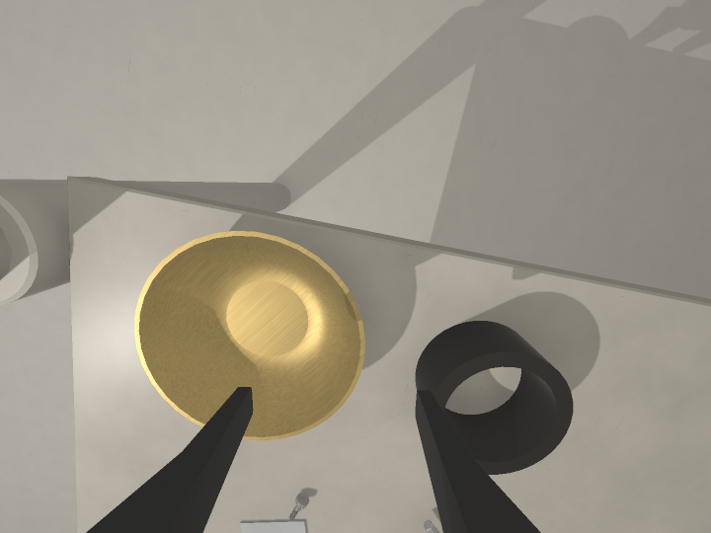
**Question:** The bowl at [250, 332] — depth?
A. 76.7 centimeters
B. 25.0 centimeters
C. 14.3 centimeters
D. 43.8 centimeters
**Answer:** B

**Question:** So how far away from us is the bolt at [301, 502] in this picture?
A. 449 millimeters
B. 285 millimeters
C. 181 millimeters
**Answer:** B

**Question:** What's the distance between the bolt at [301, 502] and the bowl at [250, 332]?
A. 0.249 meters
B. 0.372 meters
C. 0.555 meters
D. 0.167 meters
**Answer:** D

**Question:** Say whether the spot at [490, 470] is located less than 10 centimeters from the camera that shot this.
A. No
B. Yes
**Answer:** A

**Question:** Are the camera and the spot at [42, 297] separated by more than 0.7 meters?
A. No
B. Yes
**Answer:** B

